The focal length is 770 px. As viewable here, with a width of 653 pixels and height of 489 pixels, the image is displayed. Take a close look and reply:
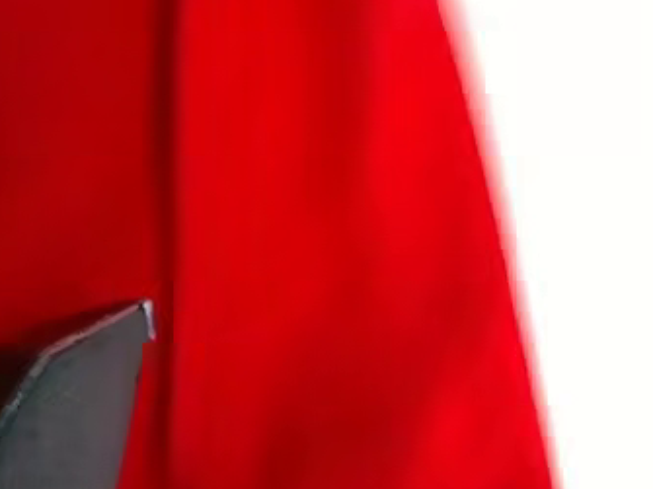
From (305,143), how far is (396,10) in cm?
3.9

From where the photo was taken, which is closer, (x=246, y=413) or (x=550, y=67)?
(x=246, y=413)

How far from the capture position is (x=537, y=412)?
0.138 meters

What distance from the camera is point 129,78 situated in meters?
0.137

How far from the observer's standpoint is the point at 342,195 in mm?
141

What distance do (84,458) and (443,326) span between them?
7.1 centimetres

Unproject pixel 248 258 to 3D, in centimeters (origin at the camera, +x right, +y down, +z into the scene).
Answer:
(-1.3, 0.2, 13.2)

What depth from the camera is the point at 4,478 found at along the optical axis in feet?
0.216

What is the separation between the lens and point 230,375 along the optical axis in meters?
0.123

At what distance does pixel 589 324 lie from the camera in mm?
152

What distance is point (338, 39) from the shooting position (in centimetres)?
15.4

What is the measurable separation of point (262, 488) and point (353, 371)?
2.5cm

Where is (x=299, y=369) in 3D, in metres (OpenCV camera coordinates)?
(-0.004, 0.021, 0.127)

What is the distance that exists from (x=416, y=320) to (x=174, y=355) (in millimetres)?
42

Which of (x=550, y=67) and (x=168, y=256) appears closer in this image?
(x=168, y=256)

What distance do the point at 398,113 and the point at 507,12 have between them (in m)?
0.049

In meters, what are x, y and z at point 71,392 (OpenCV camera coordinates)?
(-0.025, 0.015, 0.078)

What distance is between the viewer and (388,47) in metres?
0.156

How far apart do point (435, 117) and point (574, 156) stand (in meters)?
0.038

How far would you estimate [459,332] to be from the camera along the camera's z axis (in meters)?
0.136
